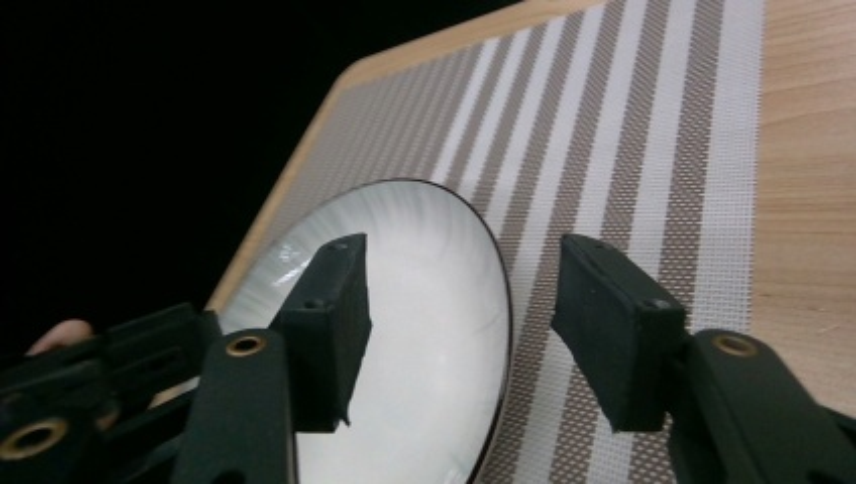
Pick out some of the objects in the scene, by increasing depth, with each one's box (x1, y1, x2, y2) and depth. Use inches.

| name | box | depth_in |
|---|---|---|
| white plate | [220, 182, 511, 484] | 7.0 |
| striped placemat | [262, 0, 763, 482] | 7.5 |

